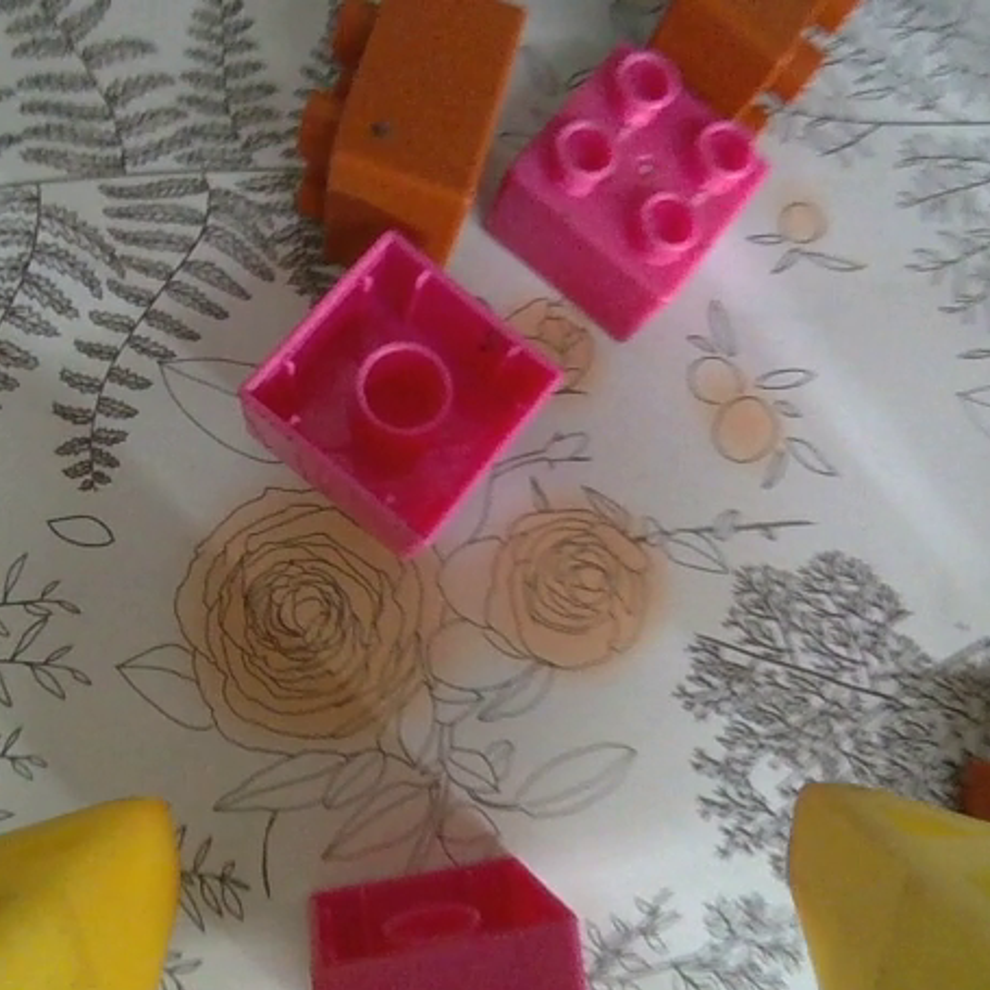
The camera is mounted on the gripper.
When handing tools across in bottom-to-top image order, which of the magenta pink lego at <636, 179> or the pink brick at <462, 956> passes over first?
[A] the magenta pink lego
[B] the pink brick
[B] the pink brick
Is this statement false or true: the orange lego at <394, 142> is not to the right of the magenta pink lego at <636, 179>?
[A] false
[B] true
[B] true
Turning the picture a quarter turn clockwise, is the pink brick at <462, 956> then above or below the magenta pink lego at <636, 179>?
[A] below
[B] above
[B] above
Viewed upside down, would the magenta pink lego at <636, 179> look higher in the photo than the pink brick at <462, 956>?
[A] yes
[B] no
[B] no
